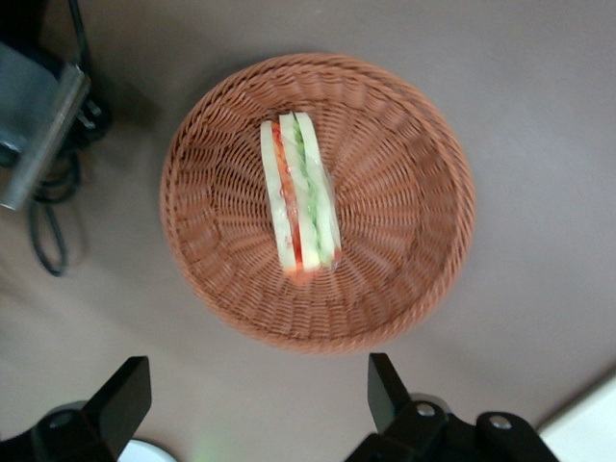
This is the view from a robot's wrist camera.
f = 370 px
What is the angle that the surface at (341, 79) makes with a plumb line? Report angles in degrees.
31 degrees
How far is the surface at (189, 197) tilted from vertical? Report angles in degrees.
30 degrees
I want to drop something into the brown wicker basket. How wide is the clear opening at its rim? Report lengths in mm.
273 mm
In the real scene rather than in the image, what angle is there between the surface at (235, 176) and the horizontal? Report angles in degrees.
4 degrees
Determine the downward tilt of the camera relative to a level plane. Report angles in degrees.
68 degrees
